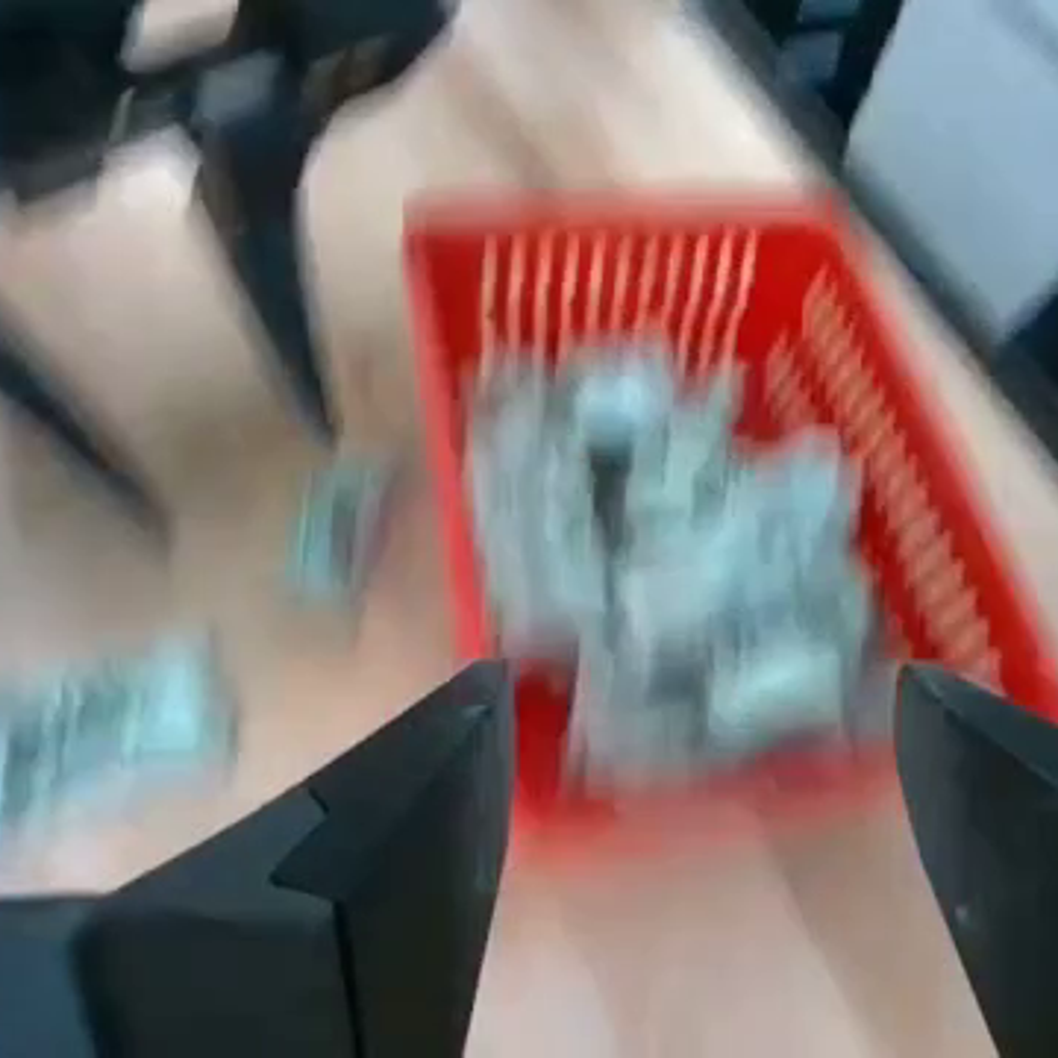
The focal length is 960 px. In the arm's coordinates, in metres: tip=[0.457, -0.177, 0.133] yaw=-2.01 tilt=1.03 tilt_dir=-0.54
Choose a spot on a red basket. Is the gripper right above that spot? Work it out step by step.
Red basket: pixel (545, 274)
Spot straight below the gripper: (588, 965)
Offset right in the picture ≈ -0.022 m
Offset up in the picture ≈ 0.148 m
Picture right, in the arm's axes = (cos(yaw), sin(yaw)) = (cos(-2.01), sin(-2.01)) = (-0.425, -0.905)
Picture up, in the arm's axes = (-sin(yaw), cos(yaw)) = (0.905, -0.425)
Move = offset right × picture right + offset up × picture up = -0.022 × (-0.425, -0.905) + 0.148 × (0.905, -0.425) = (0.143, -0.043) m
Target = tip + move = (0.457, -0.177) + (0.143, -0.043) = (0.600, -0.220) m
Length of the move = √(0.143² + (-0.043)²) = 0.149 m
Lined up (within 0.02 m)? 0.149 ≥ 0.02, so no
